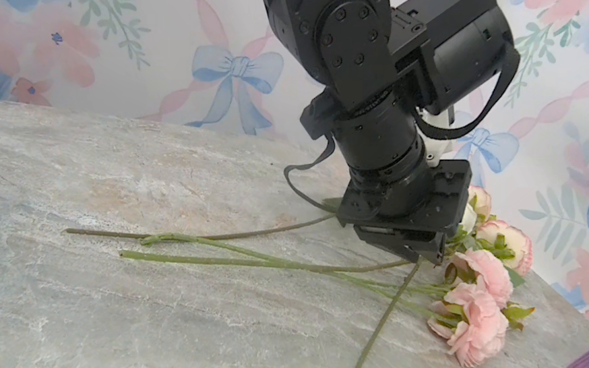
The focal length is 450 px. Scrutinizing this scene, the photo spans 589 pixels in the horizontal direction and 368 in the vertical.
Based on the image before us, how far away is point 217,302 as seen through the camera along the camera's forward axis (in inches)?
14.41

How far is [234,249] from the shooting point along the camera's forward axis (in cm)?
43.4

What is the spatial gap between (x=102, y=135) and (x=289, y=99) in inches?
12.67

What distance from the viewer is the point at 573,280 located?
2.161 ft

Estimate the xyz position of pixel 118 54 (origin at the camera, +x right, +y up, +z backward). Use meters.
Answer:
(-0.225, 0.151, -0.589)

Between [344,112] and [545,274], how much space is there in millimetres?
546

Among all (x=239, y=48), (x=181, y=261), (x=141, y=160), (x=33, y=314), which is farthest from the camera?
(x=239, y=48)

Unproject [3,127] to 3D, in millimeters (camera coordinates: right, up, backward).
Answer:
(-295, 53, -461)

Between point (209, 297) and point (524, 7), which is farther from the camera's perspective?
point (524, 7)

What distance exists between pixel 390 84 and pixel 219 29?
0.411 meters

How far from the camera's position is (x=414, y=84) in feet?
1.011

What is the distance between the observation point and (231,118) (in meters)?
0.716

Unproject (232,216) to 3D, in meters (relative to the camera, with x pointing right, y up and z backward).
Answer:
(-0.067, -0.034, -0.481)

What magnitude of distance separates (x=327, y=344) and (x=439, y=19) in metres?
0.245

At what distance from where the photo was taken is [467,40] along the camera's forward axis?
0.974 ft

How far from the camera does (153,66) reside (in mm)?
617

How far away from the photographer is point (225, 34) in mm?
641

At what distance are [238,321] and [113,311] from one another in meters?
0.096

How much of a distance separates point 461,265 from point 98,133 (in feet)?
1.412

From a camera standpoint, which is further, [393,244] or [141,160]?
[141,160]

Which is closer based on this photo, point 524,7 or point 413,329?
point 413,329

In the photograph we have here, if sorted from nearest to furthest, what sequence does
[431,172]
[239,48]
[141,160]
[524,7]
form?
[431,172]
[141,160]
[239,48]
[524,7]

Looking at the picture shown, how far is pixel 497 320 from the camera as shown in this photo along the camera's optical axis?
0.420m
